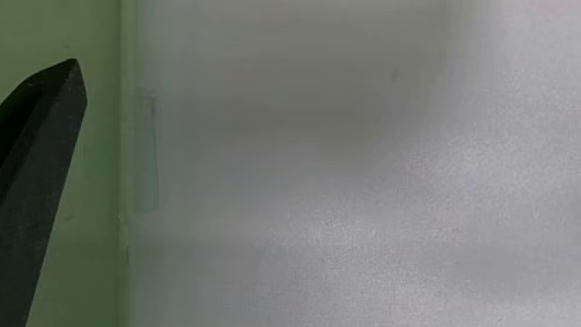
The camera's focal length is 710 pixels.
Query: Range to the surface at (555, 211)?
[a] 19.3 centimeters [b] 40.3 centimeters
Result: [a]
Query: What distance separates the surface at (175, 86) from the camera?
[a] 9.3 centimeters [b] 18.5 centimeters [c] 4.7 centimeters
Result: [b]
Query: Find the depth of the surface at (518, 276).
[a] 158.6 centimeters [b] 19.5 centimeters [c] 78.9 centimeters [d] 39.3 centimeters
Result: [b]
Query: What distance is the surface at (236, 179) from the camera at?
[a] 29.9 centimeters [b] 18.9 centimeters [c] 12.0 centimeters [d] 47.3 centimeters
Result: [b]
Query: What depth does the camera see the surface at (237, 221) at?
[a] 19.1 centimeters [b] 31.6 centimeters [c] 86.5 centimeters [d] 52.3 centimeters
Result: [a]
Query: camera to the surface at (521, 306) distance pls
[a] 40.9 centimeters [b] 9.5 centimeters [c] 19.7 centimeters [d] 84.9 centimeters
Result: [c]
